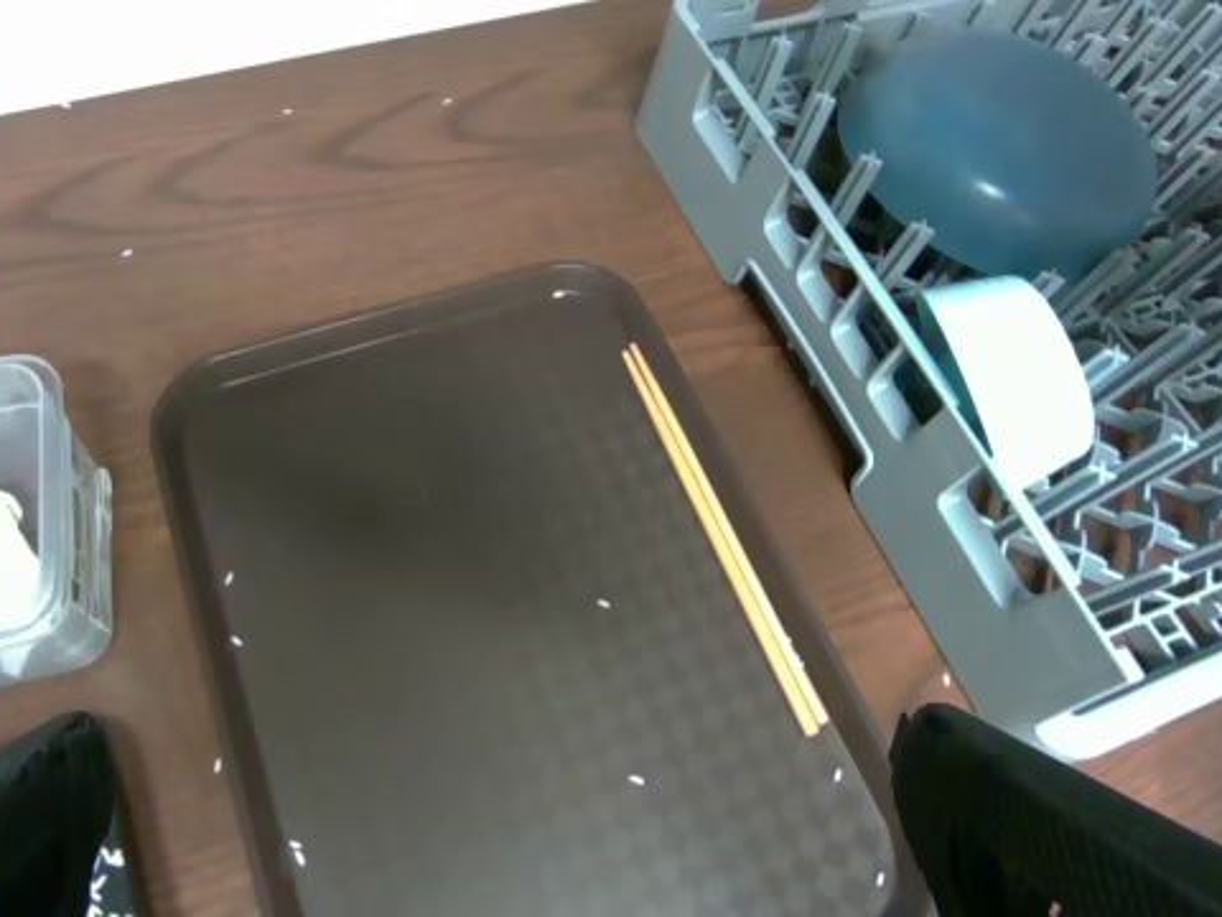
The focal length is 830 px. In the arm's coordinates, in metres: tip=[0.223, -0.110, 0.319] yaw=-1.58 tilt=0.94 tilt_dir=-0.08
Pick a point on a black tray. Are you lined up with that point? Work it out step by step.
Black tray: at (518, 747)
Spot straight below the gripper: (439, 852)
Offset right in the picture ≈ 0.037 m
Offset up in the picture ≈ 0.047 m
Picture right, in the arm's axes = (cos(yaw), sin(yaw)) = (cos(-1.58), sin(-1.58)) = (-0.009, -1.000)
Picture up, in the arm's axes = (-sin(yaw), cos(yaw)) = (1.000, -0.009)
Move = offset right × picture right + offset up × picture up = 0.037 × (-0.009, -1.000) + 0.047 × (1.000, -0.009) = (0.047, -0.037) m
Goal = tip + move = (0.223, -0.110) + (0.047, -0.037) = (0.270, -0.147) m
Length of the move = √(0.047² + (-0.037)²) = 0.060 m
Lined up (within 0.02 m)? 0.060 ≥ 0.02, so no
